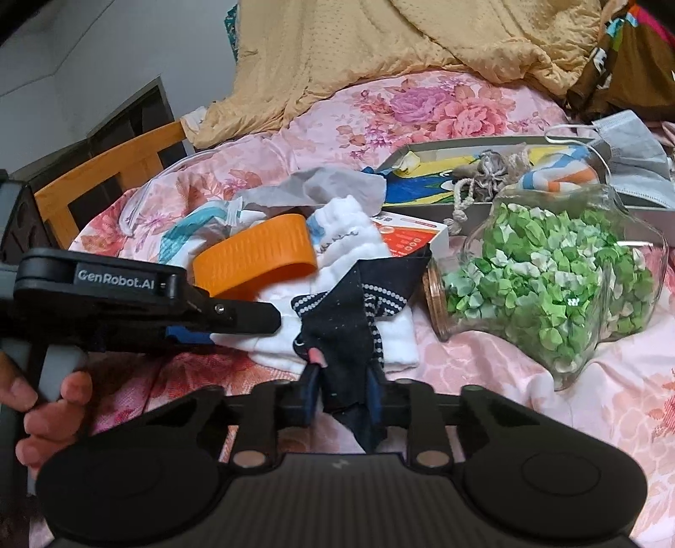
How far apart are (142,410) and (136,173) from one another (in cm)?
57.8

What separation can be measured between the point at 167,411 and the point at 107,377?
0.148 metres

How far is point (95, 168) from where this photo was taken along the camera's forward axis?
42.0cm

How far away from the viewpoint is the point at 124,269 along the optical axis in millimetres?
98

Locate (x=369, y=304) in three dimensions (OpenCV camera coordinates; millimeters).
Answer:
(15, 6, 167)

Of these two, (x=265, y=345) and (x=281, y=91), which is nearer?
(x=265, y=345)

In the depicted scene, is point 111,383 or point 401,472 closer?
point 401,472

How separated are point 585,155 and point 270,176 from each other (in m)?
0.423

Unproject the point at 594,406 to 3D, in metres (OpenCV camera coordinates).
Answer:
(0.127, 0.058, 0.110)

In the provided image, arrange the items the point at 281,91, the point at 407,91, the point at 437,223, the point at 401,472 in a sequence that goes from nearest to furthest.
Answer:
the point at 401,472, the point at 437,223, the point at 407,91, the point at 281,91

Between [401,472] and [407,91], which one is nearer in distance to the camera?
[401,472]

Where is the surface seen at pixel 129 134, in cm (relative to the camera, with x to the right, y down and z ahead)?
(-130.1, -96.8, 141.3)

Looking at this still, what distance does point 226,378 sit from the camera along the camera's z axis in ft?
0.548

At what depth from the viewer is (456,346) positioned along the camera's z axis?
0.173m

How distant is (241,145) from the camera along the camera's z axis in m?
0.463

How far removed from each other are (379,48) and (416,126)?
0.278m

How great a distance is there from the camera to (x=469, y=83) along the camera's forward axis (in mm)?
499

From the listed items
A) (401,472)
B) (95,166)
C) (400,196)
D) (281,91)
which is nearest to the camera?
(401,472)

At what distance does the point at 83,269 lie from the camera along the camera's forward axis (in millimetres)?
87

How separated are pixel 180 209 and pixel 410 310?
0.862 feet

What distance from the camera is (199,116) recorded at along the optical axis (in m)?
0.641

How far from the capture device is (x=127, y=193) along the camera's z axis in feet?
1.028

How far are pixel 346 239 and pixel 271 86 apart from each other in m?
0.837
